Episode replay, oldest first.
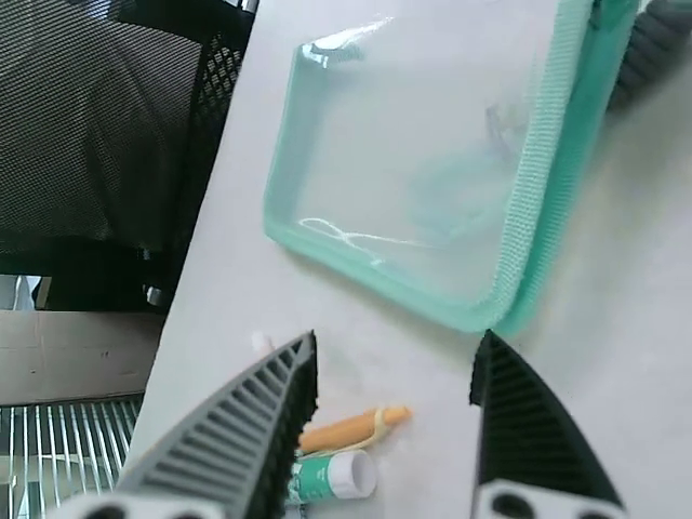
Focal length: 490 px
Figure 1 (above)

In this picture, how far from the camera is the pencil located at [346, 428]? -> 233 millimeters
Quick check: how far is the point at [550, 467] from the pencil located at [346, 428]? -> 159 millimeters
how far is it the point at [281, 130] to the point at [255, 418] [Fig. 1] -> 265 millimeters
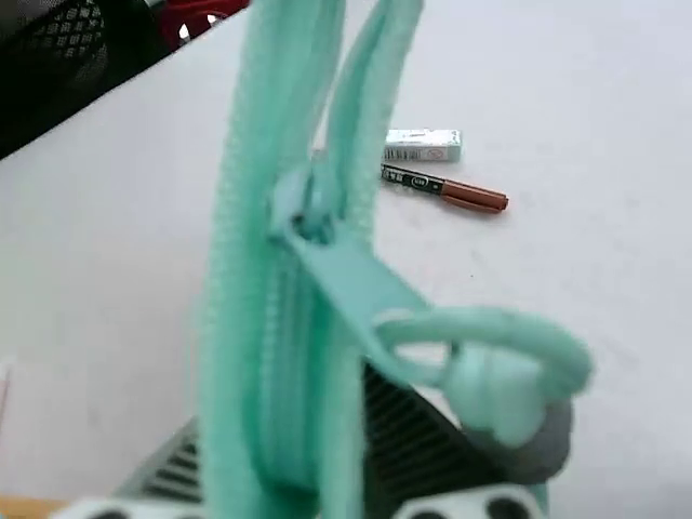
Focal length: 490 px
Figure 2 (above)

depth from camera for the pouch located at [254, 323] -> 125 millimeters
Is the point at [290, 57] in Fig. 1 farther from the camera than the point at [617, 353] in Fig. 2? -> yes
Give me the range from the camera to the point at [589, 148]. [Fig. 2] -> 322 millimeters
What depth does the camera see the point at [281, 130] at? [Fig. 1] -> 333 millimeters
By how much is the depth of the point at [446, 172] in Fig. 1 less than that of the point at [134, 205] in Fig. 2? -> 123 millimeters
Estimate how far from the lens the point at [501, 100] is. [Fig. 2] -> 357 millimeters
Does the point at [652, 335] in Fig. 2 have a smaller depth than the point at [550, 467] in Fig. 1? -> no
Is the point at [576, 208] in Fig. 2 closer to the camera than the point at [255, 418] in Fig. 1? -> no
